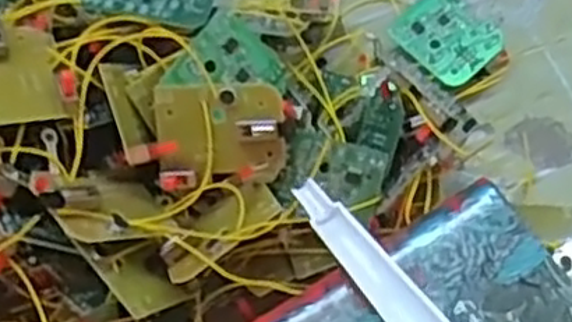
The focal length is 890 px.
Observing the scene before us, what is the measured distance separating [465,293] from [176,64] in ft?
0.452

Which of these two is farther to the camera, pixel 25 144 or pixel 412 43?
pixel 412 43

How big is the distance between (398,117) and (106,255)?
0.360 ft

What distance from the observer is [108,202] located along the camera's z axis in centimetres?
30.7

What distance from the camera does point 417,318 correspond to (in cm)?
22.0

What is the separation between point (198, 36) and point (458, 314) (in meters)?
0.144

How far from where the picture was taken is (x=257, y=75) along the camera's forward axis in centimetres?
33.0

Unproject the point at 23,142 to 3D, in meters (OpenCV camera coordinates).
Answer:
(-0.081, -0.005, 0.298)

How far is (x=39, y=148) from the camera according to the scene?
299mm

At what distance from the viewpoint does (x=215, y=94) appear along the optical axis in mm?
309

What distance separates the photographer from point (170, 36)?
320 millimetres

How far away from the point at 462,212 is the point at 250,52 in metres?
0.117

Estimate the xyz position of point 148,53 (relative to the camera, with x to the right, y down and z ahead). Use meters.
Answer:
(-0.045, -0.036, 0.316)

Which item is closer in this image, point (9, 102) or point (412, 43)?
point (9, 102)

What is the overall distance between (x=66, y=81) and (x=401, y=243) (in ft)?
0.400

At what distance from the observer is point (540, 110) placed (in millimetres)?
361

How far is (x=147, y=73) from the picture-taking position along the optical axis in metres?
0.318

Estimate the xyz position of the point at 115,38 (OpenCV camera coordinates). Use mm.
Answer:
(-56, -40, 314)

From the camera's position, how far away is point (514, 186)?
0.346m

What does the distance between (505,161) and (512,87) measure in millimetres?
34
